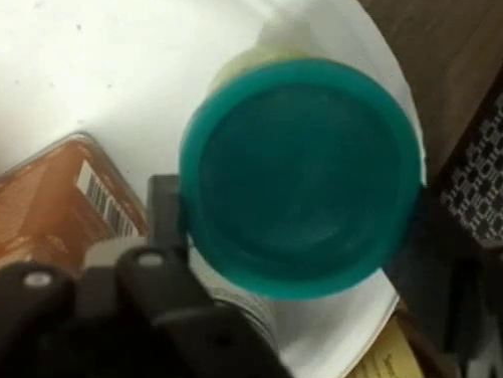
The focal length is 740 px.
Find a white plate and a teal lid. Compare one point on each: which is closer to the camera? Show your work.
White plate: pixel (26, 7), depth ~ 22.7 cm
Teal lid: pixel (298, 148), depth ~ 15.6 cm
Compare the depths: 15.6 < 22.7
Answer: teal lid
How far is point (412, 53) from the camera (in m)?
0.23
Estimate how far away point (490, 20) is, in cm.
22.4
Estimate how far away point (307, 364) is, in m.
0.26
